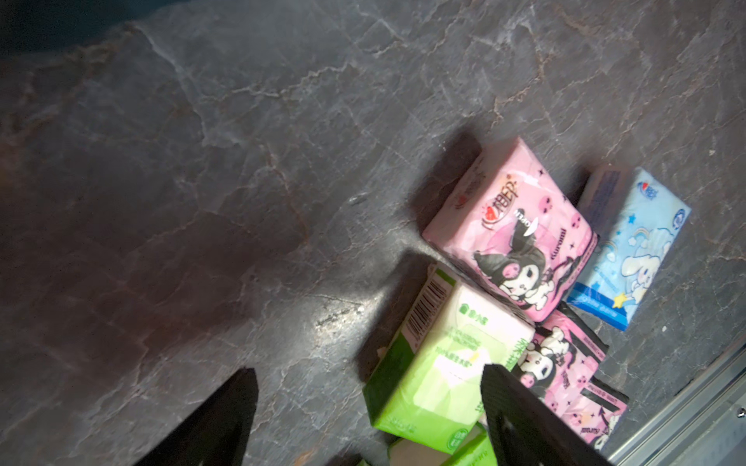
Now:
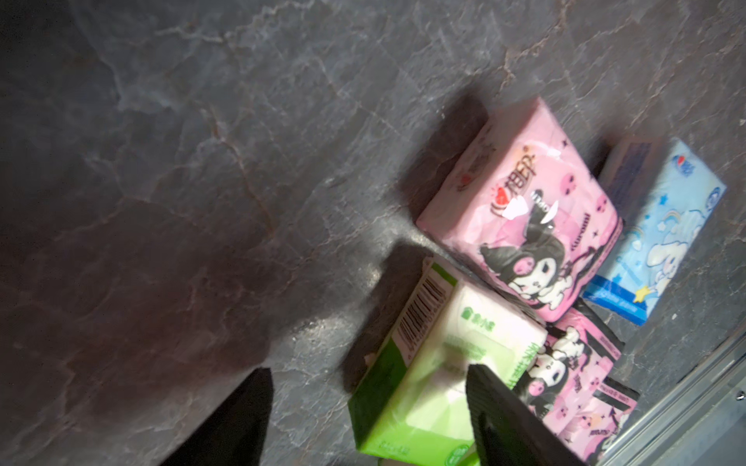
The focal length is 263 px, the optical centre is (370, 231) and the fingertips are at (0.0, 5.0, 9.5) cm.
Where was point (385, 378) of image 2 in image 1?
[395, 364]
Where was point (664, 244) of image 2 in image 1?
[636, 256]
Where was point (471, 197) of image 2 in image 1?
[466, 214]
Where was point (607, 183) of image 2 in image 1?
[586, 204]
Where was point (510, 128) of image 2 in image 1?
[496, 160]
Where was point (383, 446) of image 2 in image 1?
[393, 422]
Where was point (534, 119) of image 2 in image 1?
[515, 154]
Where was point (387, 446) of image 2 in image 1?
[397, 422]
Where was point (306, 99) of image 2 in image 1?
[337, 137]
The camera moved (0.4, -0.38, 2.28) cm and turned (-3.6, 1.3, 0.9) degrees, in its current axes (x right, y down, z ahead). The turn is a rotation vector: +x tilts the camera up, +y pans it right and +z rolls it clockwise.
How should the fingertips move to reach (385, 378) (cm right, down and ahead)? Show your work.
Same point in image 1: (395, 364)
Lens distortion: small
Without the rotation = (395, 364) rotated by (3.6, -1.3, -0.9) degrees = (390, 343)
Parallax in y = 343 - 378 = -35 px
Pixels from centre = 343 - 231 = 112 px
Depth = (focal length * move down - pixels from centre * move ahead) / parallax = (263 * (-0.38) - 112 * 2.28) / (-35) = (-99.94 - 255.36) / (-35) = -355.3 / (-35) = 10.2 cm
Right of the camera ≈ 0.6 cm
Down from the camera ≈ 5.4 cm
From the fingertips = (right, down, depth) - fingertips = (0.6, 5.4, 10.2) - (0.0, 5.0, 9.5) = (0.6, 0.4, 0.7) cm
Between the fingers? yes
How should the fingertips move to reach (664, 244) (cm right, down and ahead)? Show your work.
Same point in image 1: (636, 256)
Lens distortion: small
Without the rotation = (636, 256) rotated by (3.6, -1.3, -0.9) degrees = (624, 235)
Parallax in x = 624 - 664 = -40 px
Pixels from centre = 624 - 370 = 254 px
Depth = (focal length * move right - pixels from centre * move ahead) / parallax = (263 * 0.4 - 254 * 2.28) / (-40) = (105.2 - 579.12) / (-40) = -473.92 / (-40) = 11.8 cm
Right of the camera = (x - centre x) * depth / focal length = (664 - 370) * 11.8 / 263 = 13.2 cm
Down from the camera = (y - centre y) * depth / focal length = (244 - 231) * 11.8 / 263 = 0.6 cm
From the fingertips = (right, down, depth) - fingertips = (13.2, 0.6, 11.8) - (0.0, 5.0, 9.5) = (13.2, -4.4, 2.3) cm
Between the fingers? no
